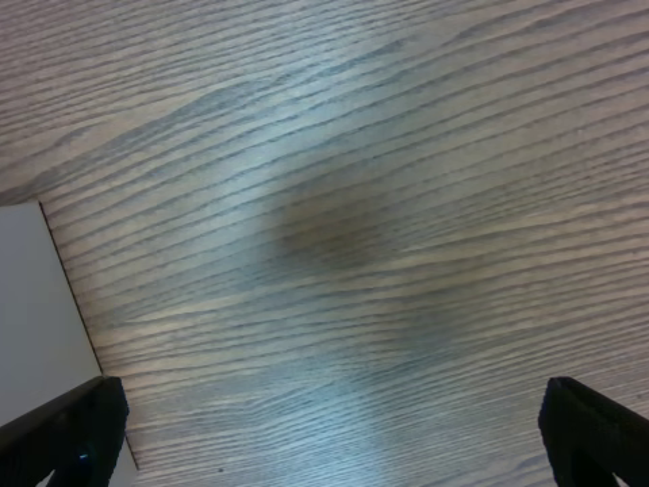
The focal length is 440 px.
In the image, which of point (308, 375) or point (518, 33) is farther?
point (308, 375)

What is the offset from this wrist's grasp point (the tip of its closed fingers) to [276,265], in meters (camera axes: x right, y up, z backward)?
(-0.030, 0.021, -0.177)

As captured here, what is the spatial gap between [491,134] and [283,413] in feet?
0.72

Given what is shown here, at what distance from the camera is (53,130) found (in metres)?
0.26

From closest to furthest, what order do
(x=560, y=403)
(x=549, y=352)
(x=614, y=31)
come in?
(x=560, y=403)
(x=614, y=31)
(x=549, y=352)

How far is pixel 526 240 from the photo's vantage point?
10.58 inches

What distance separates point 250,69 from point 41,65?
0.393 feet

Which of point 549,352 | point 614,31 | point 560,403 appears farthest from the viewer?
point 549,352

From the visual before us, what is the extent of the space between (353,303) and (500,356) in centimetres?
10.3

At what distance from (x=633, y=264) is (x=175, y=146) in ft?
0.95

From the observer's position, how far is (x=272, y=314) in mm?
278

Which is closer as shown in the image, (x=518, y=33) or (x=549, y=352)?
(x=518, y=33)

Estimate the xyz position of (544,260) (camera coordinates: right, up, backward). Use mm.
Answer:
(137, -10, -271)

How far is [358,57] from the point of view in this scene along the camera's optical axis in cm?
24.8

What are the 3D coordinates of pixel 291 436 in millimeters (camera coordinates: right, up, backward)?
(-22, -129, -294)

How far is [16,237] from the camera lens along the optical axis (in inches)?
9.40

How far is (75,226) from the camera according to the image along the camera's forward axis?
267mm

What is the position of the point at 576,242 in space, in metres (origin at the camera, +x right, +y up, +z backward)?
(0.156, 0.000, -0.269)

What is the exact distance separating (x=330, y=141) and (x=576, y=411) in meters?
0.20

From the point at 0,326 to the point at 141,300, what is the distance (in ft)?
0.25

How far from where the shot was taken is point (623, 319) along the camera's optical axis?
0.28m

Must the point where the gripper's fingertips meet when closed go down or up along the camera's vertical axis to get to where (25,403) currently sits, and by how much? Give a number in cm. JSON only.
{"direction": "down", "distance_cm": 4.5}

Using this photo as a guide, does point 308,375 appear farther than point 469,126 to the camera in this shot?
Yes

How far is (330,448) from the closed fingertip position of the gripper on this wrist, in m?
0.23

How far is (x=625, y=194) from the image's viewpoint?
26.3 cm

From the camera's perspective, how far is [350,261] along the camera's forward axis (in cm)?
27.1

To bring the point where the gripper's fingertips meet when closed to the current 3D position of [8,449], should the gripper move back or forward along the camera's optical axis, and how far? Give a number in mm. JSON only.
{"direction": "back", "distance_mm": 31}
